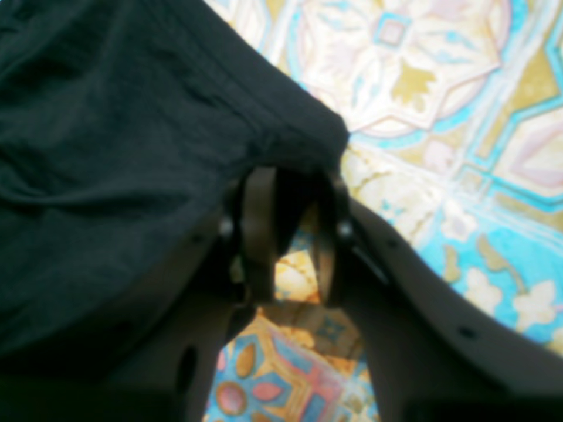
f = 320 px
How far does the surface at (534, 215) sit from the surface at (76, 43)?
(A) 21.4 cm (B) 43.0 cm
A
Distance between the surface at (418, 146) and the surface at (494, 248) please
(A) 2.3 cm (B) 18.6 cm (C) 9.3 cm (D) 4.6 cm
D
Tell me which of the surface at (301, 312) and the surface at (531, 97) sits nearer to the lens.
(A) the surface at (301, 312) (B) the surface at (531, 97)
B
What's the 3D distance the surface at (380, 145) to the surface at (301, 312)?
(A) 11.6 cm (B) 7.9 cm
B
Estimate depth: the surface at (494, 248).
(A) 6.1 cm (B) 11.5 cm
B
Is the surface at (380, 145) nearer to the camera than the surface at (76, 43), or the other way round?
(A) the surface at (76, 43) (B) the surface at (380, 145)
B
is the camera less than 20 cm away from the surface at (534, 215)
(A) No (B) Yes
B
Camera distance of the surface at (418, 146)?
(A) 21.5 cm (B) 12.1 cm
B
